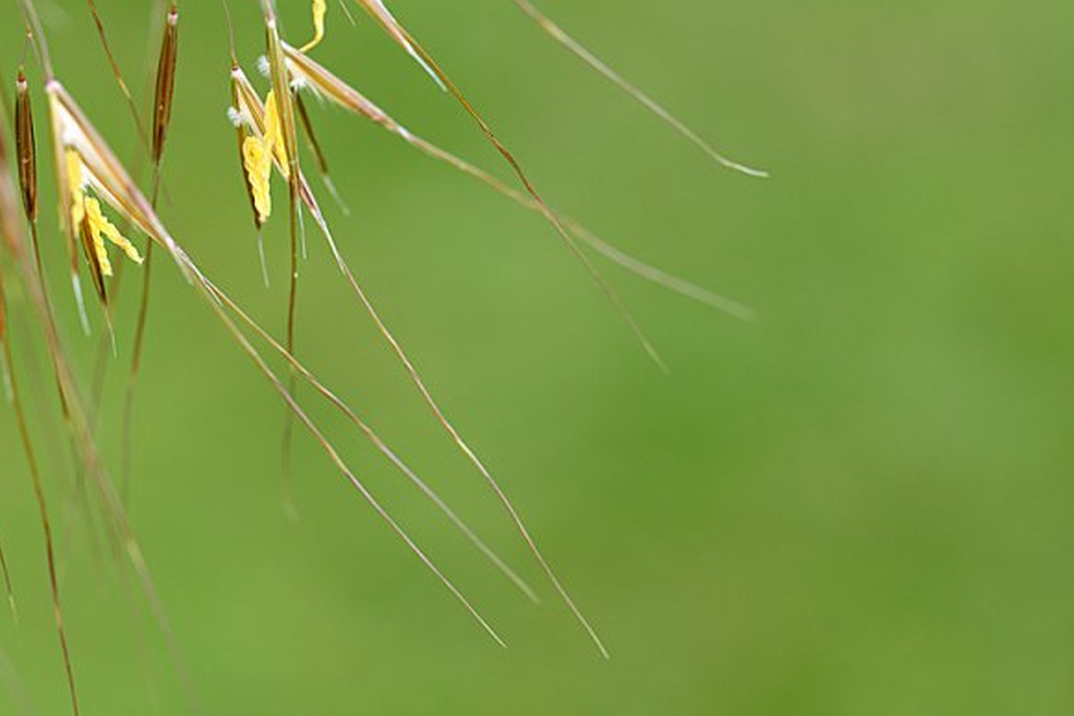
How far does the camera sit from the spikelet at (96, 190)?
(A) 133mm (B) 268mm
(B) 268mm
